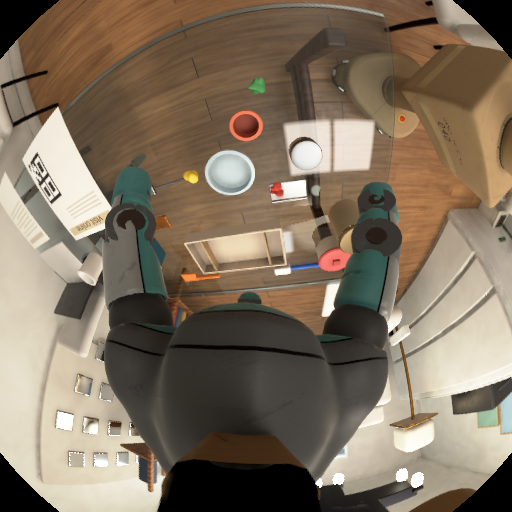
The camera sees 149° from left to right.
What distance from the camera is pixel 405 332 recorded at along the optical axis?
148.7cm

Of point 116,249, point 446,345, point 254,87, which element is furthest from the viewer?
point 446,345

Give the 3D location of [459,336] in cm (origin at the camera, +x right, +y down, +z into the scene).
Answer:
(195.4, 77.3, 100.2)

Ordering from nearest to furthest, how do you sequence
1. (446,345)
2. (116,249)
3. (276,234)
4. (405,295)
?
1. (116,249)
2. (276,234)
3. (446,345)
4. (405,295)

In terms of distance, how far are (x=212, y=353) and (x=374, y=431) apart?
15.620 feet

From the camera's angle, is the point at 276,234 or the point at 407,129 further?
the point at 407,129

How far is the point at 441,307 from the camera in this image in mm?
1353

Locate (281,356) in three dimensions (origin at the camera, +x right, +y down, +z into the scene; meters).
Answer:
(0.004, 0.016, 0.028)

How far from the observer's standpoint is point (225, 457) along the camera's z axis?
1.1 centimetres

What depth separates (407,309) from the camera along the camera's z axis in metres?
2.09

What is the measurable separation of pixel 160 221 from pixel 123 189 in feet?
1.64

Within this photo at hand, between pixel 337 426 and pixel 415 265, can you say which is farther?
pixel 415 265

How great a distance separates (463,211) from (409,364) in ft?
7.02

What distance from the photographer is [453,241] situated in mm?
1154

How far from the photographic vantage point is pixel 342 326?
55 mm

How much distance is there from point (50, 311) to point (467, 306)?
349.8 cm

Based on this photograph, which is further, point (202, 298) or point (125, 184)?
point (202, 298)

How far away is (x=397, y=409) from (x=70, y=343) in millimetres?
5135

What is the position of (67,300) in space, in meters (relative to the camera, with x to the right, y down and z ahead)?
(-1.106, 0.261, 0.736)

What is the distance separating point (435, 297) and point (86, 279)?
289.3cm

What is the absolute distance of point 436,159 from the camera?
0.90m

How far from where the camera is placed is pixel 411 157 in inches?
37.25

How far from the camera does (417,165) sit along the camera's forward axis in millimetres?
978
